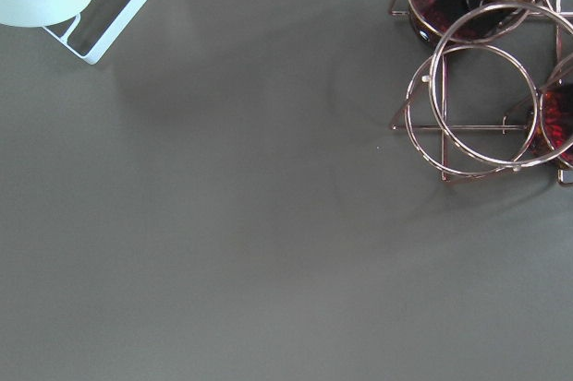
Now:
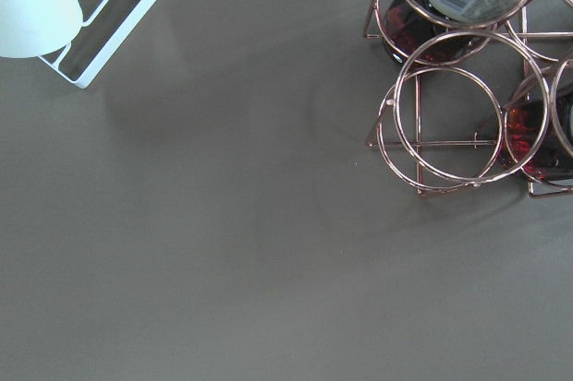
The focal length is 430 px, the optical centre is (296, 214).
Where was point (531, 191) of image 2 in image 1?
[561, 179]
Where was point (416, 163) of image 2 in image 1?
[441, 149]
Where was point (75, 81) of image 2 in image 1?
[84, 56]
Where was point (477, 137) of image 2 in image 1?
[505, 122]
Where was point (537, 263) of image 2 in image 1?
[565, 255]
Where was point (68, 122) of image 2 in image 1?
[77, 100]
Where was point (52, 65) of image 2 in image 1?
[60, 38]
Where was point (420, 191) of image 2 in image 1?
[445, 177]
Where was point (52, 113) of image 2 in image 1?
[59, 90]
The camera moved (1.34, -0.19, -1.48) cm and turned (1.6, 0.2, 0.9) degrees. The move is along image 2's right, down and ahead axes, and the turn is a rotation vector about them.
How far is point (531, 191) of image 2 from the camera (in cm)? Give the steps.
In image 1: (561, 179)
Lens distortion: small
Corrected for the turn = (561, 179) rotated by (-1.6, -0.2, -0.9) degrees = (558, 187)
Parallax in x = 558 - 531 = 27 px
Pixels from centre = 558 - 296 = 262 px
Depth = (focal length × move right - pixels from centre × move ahead) / parallax = (430 × 1.34 - 262 × (-1.48)) / 27 = (576.2 - (-387.76)) / 27 = 963.96 / 27 = 35.7 cm
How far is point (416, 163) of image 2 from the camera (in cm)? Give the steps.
In image 1: (441, 149)
Lens distortion: small
Corrected for the turn = (441, 149) rotated by (-1.6, -0.2, -0.9) degrees = (438, 159)
Parallax in x = 438 - 416 = 22 px
Pixels from centre = 438 - 296 = 142 px
Depth = (focal length × move right - pixels from centre × move ahead) / parallax = (430 × 1.34 - 142 × (-1.48)) / 22 = (576.2 - (-210.16)) / 22 = 786.36 / 22 = 35.7 cm
